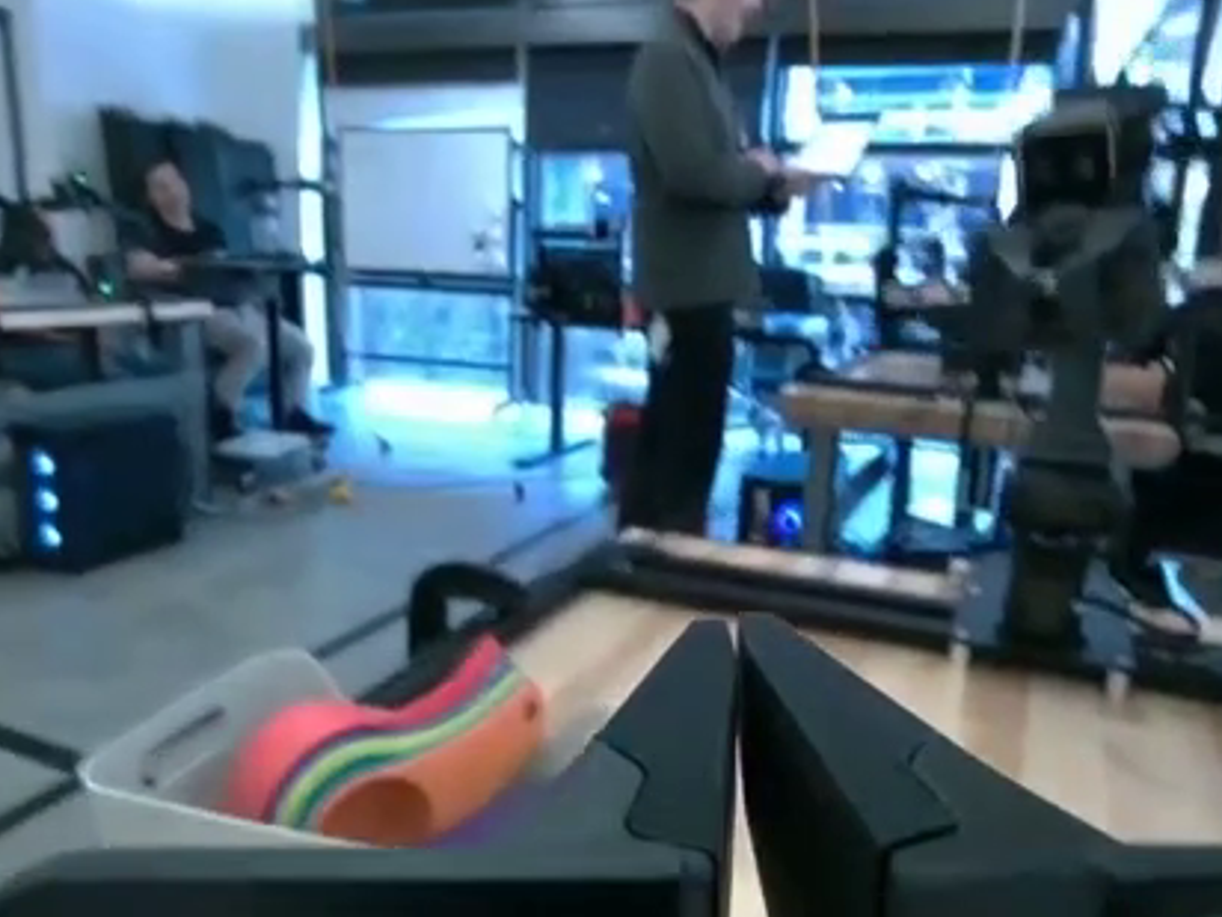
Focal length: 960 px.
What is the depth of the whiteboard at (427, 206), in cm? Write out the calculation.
Real size ≈ 77.7 cm
Endpoints: (427, 129), (427, 271)
Size in pixels = 271 - 129 = 142 px
Distance = focal length × real size / size in pixels = 960 × 77.7 / 142 = 525.3 cm
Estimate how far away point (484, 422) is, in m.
5.49
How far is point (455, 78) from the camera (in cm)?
528.9
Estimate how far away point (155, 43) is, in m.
4.66
